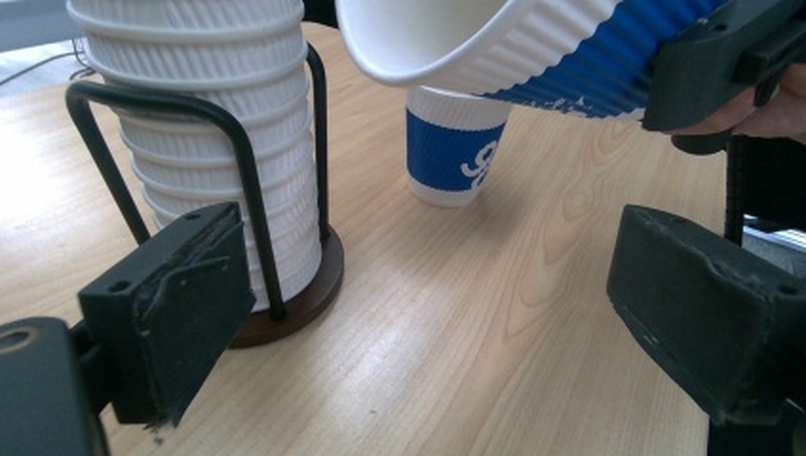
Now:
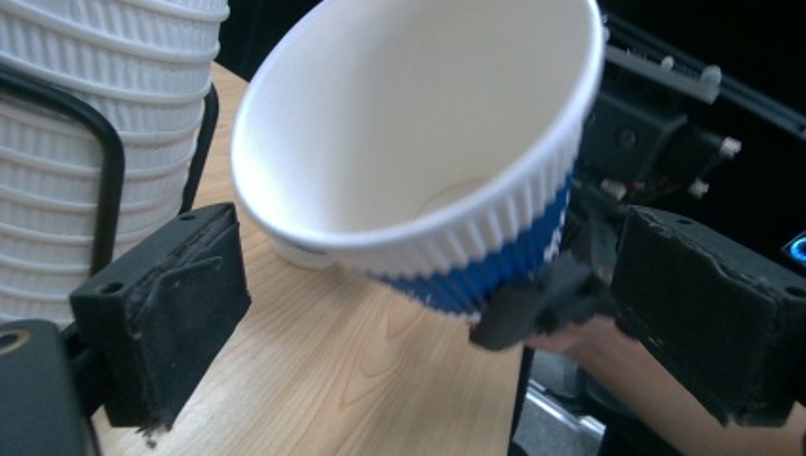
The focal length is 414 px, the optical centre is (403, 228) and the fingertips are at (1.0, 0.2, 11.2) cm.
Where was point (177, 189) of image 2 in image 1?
[306, 157]
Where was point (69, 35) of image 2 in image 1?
[175, 42]
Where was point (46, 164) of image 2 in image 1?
[198, 163]
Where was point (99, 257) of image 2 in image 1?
[258, 233]
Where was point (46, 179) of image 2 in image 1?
[202, 175]
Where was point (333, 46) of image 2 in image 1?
out of view
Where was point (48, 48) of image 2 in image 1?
[165, 61]
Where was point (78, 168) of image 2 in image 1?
[221, 159]
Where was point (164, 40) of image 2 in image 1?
[248, 17]
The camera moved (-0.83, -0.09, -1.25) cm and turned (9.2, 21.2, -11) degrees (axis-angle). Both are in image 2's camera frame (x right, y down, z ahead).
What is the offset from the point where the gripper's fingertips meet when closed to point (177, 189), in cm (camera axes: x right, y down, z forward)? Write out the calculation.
In image 1: (306, 157)
Lens distortion: small
Without the rotation = (306, 157) rotated by (-9.2, -21.2, 11) degrees = (137, 182)
Shift in x = 137 - 177 = -40 px
Pixels from centre = 137 - 403 = -266 px
Depth = (focal length × move right - pixels from centre × move ahead) / shift = (414 × (-0.83) - (-266) × (-1.25)) / (-40) = (-343.62 - 332.5) / (-40) = -676.12 / (-40) = 16.9 cm
Right of the camera = (x - centre x) × depth / focal length = (177 - 403) × 16.9 / 414 = -9.2 cm
Down from the camera = (y - centre y) × depth / focal length = (189 - 228) × 16.9 / 414 = -1.6 cm
From the fingertips = (right, down, depth) - fingertips = (-9.2, -1.6, 16.9) - (1.0, 0.2, 11.2) = (-10.2, -1.8, 5.7) cm
Would closing now pinch that exact spot? no
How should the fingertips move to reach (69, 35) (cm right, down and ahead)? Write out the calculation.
In image 1: (175, 42)
Lens distortion: small
Without the rotation = (175, 42) rotated by (-9.2, -21.2, 11) degrees = (-6, 8)
Shift in x = -6 - 69 = -75 px
Pixels from centre = -6 - 403 = -409 px
Depth = (focal length × move right - pixels from centre × move ahead) / shift = (414 × (-0.83) - (-409) × (-1.25)) / (-75) = (-343.62 - 511.25) / (-75) = -854.87 / (-75) = 11.4 cm
Right of the camera = (x - centre x) × depth / focal length = (69 - 403) × 11.4 / 414 = -9.2 cm
Down from the camera = (y - centre y) × depth / focal length = (35 - 228) × 11.4 / 414 = -5.3 cm
From the fingertips = (right, down, depth) - fingertips = (-9.2, -5.3, 11.4) - (1.0, 0.2, 11.2) = (-10.2, -5.5, 0.2) cm
Would closing now pinch that exact spot? no
